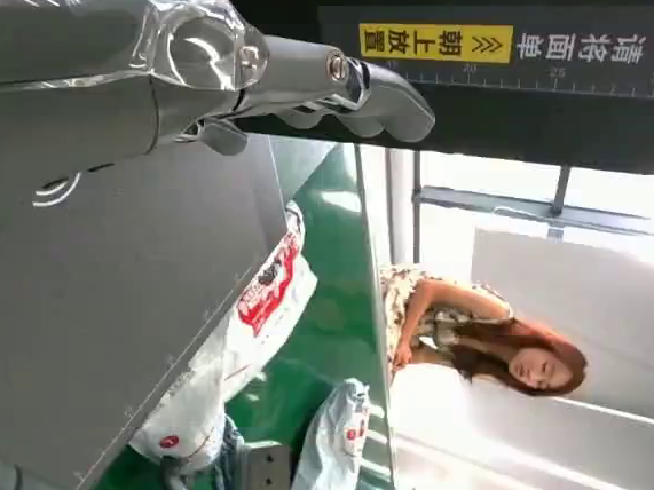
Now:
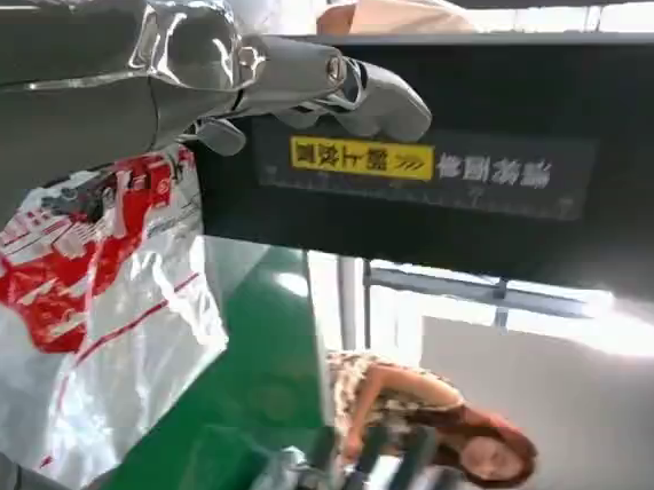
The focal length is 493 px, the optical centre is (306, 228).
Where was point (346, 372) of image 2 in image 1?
[396, 286]
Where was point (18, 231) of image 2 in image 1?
hidden
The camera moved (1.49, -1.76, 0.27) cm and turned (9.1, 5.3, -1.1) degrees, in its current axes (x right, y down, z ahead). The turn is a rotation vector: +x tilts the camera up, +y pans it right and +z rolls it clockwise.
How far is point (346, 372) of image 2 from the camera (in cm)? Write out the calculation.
In image 1: (396, 286)
Lens distortion: small
Without the rotation = (396, 286) rotated by (-9.1, -5.3, 1.1) degrees = (350, 368)
Parallax in x = 350 - 346 = 4 px, too small to triangulate
Depth by eye ≈ 185.3 cm
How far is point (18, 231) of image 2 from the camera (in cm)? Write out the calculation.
In image 1: hidden, so can't triangulate
Depth by eye ≈ 20.9 cm
